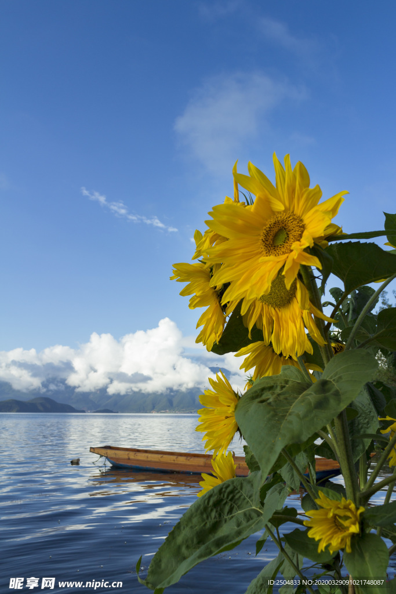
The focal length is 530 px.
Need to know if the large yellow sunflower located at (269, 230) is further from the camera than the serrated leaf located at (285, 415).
Yes
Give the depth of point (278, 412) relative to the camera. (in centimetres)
Close to 66.0 cm.
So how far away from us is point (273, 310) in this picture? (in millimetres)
It's about 841 mm away.
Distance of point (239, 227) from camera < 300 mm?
No
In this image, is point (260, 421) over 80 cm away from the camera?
No
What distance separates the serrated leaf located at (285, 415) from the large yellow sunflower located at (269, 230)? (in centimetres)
It's about 26.3 cm.
